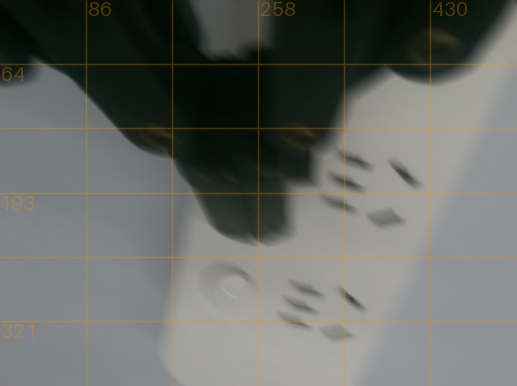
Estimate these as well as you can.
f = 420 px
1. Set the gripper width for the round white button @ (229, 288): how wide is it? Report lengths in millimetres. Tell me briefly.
15 mm, roughly.
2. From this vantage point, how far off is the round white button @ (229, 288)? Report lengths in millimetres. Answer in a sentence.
I'd say 125 mm.
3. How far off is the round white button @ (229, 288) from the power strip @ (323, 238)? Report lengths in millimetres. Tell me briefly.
Roughly 32 mm in a straight line.
